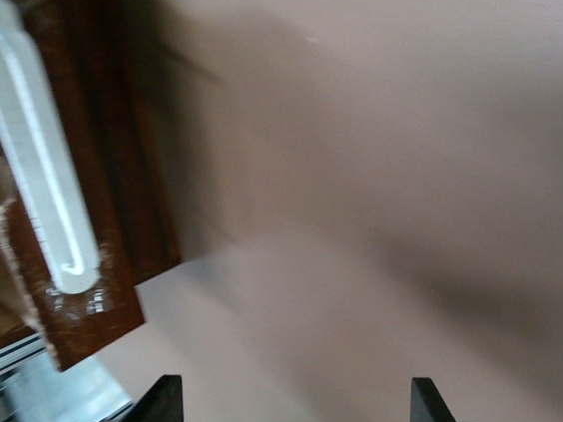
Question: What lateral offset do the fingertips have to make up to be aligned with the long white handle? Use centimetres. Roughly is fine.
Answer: left: 20

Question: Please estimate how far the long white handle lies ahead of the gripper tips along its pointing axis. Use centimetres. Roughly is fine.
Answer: 13

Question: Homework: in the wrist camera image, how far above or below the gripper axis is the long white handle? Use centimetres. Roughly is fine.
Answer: up: 11

